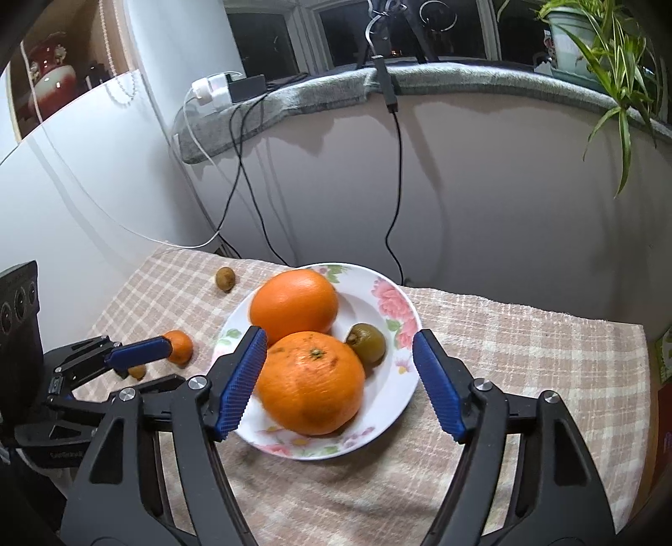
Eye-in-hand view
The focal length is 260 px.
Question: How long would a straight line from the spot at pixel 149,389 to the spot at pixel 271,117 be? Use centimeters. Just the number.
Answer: 35.5

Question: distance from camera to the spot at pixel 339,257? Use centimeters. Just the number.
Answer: 49.5

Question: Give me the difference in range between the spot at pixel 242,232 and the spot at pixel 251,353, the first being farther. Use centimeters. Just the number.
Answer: 48.2

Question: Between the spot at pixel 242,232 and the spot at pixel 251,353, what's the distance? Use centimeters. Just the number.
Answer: 53.1

